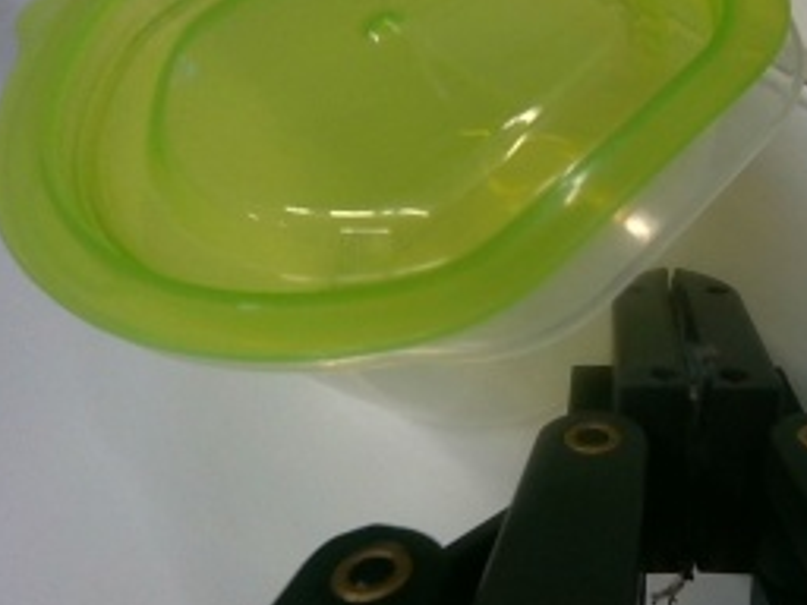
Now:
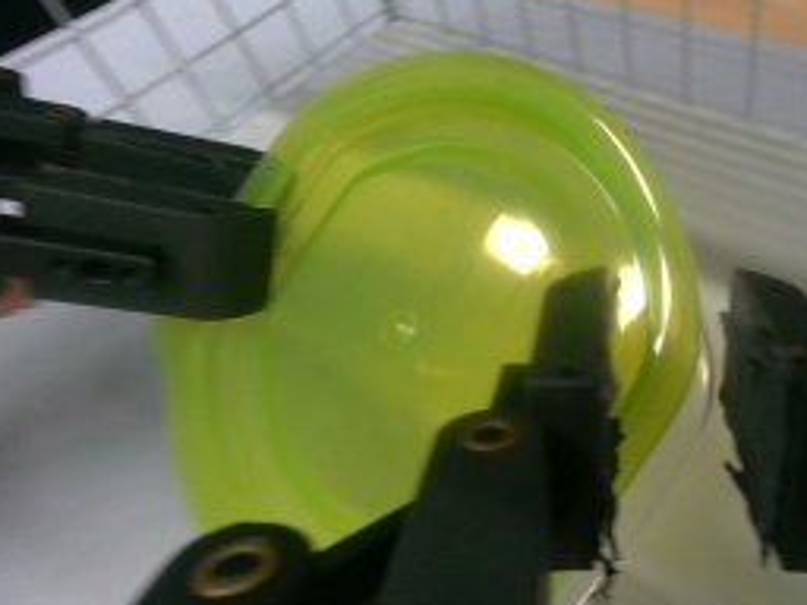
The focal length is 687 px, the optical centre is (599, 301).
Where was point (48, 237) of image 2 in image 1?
moved
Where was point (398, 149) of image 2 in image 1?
out of view
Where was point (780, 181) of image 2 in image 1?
out of view
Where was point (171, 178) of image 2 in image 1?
moved
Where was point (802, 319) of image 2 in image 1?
on the gripper
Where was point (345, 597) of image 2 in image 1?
on the gripper
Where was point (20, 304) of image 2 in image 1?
moved
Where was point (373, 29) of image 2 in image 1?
out of view
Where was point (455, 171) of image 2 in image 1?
out of view
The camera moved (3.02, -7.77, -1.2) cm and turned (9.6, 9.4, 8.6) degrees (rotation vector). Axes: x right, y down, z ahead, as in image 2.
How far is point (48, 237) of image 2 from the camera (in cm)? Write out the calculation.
Match in image 1: it moved, so can't triangulate
Estimated depth ~ 11.8 cm
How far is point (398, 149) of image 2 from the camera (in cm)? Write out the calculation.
Match in image 1: out of view, so can't triangulate
Estimated depth ~ 13.7 cm
